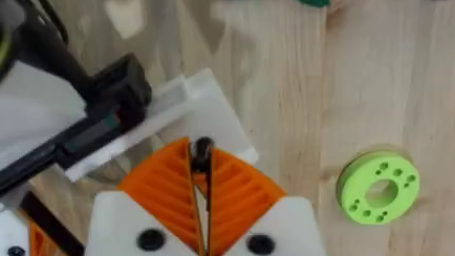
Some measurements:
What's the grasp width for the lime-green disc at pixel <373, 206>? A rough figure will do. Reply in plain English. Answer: I'd put it at 9 cm.
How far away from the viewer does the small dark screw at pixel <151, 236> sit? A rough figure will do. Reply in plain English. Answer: I'd say 14 cm.
